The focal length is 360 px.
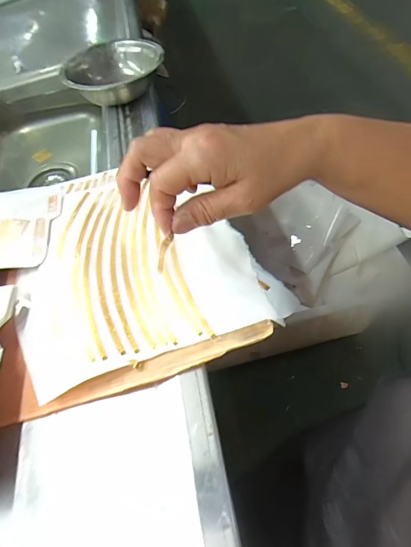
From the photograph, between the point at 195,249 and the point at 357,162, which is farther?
the point at 195,249

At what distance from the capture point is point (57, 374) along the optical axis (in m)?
0.311

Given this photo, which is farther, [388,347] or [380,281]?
[388,347]

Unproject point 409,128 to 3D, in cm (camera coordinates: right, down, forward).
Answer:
(15.4, -10.9, 26.9)

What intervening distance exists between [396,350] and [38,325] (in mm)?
908

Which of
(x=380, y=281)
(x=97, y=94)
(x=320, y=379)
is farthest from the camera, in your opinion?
(x=320, y=379)

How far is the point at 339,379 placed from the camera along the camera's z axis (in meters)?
0.945

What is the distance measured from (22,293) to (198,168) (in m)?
0.254

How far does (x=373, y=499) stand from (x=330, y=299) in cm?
70.7

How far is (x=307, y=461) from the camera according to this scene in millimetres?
348

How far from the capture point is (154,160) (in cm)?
24.9

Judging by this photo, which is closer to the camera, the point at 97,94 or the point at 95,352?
the point at 95,352

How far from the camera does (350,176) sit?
259 millimetres

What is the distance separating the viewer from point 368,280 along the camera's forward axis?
85.6 cm

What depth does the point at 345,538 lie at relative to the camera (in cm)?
24.1

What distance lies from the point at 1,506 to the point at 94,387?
10.6cm

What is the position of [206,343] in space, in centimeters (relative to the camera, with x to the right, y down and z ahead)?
(0.1, 5.9, 30.5)

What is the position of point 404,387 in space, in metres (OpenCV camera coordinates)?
(0.118, 0.068, 0.213)

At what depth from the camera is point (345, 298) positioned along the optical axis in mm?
882

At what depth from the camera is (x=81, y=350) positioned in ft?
1.062

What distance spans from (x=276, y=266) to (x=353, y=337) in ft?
0.974

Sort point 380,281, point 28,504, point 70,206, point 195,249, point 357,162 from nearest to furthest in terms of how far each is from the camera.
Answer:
point 357,162, point 28,504, point 195,249, point 70,206, point 380,281

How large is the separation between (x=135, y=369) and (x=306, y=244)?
702 mm
